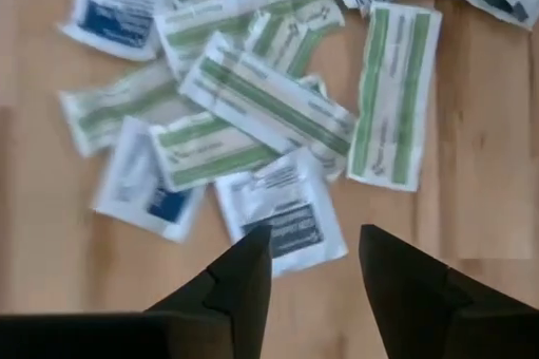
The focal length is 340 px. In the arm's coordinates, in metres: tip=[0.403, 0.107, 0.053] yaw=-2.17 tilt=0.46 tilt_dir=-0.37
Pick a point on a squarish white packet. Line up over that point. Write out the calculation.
Squarish white packet: pixel (281, 209)
Going straight down, the gripper lands at: (321, 226)
Offset right in the image ≈ -0.019 m
Offset up in the image ≈ 0.009 m
Image right, in the arm's axes = (cos(yaw), sin(yaw)) = (cos(-2.17), sin(-2.17)) = (-0.564, -0.826)
Image up, in the arm's axes = (-sin(yaw), cos(yaw)) = (0.826, -0.564)
Move = offset right × image right + offset up × image up = -0.019 × (-0.564, -0.826) + 0.009 × (0.826, -0.564) = (0.018, 0.011) m
Goal = tip + move = (0.403, 0.107) + (0.018, 0.011) = (0.421, 0.118) m
Length of the move = √(0.018² + 0.011²) = 0.021 m
Already lined up (within 0.02 m)? 0.021 ≥ 0.02, so no
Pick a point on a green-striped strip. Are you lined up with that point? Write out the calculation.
Green-striped strip: pixel (265, 106)
Going straight down, the gripper lands at: (321, 226)
Offset right in the image ≈ -0.027 m
Offset up in the image ≈ 0.059 m
Image right, in the arm's axes = (cos(yaw), sin(yaw)) = (cos(-2.17), sin(-2.17)) = (-0.564, -0.826)
Image up, in the arm's axes = (-sin(yaw), cos(yaw)) = (0.826, -0.564)
Move = offset right × image right + offset up × image up = -0.027 × (-0.564, -0.826) + 0.059 × (0.826, -0.564) = (0.064, -0.011) m
Goal = tip + move = (0.403, 0.107) + (0.064, -0.011) = (0.467, 0.096) m
Length of the move = √(0.064² + (-0.011)²) = 0.065 m
Lined up (within 0.02 m)? 0.065 ≥ 0.02, so no
